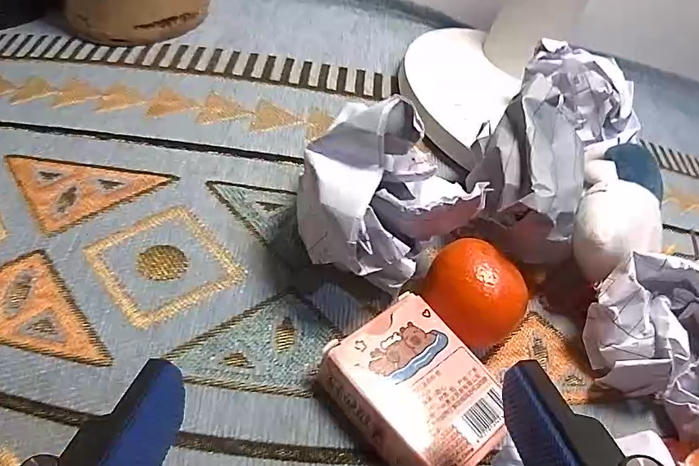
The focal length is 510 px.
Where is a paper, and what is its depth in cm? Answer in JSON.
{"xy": [371, 197], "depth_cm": 15.1}
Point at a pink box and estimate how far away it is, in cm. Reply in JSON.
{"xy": [403, 374], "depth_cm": 14.9}
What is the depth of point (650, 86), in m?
0.36
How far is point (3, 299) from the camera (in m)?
0.15
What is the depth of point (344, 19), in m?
0.32
